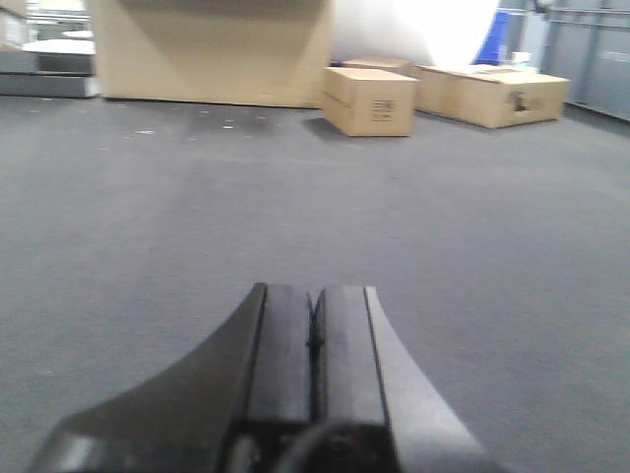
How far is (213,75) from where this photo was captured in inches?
37.58

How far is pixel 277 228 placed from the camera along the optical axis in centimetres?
47.9

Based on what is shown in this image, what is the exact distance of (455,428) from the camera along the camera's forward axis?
2.91 inches

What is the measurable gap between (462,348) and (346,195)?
0.903 feet

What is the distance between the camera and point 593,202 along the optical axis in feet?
1.963

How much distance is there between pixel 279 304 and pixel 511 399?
23.1 cm

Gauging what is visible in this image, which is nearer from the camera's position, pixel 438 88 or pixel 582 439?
pixel 582 439

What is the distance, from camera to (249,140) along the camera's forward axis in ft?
2.491

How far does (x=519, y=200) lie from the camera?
59.1 centimetres

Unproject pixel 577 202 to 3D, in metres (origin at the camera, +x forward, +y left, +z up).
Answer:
(0.595, -0.333, 0.015)

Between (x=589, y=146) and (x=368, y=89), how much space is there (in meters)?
0.406

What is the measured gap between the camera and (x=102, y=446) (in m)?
0.061

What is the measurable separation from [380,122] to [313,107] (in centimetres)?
23.7

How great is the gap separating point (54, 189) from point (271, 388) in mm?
522

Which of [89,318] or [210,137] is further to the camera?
[210,137]

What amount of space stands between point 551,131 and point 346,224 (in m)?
0.643

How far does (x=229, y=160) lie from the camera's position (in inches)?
26.13

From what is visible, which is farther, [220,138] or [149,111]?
[149,111]

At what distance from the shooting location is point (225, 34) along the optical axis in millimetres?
933

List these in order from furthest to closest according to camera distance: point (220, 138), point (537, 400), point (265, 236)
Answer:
point (220, 138) > point (265, 236) > point (537, 400)

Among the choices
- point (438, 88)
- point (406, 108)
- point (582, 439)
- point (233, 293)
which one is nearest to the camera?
point (582, 439)

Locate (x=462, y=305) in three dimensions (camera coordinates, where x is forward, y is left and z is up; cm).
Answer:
(37.3, -12.1, -7.0)

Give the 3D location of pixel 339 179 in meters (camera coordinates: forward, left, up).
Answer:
(0.620, -0.046, 0.044)
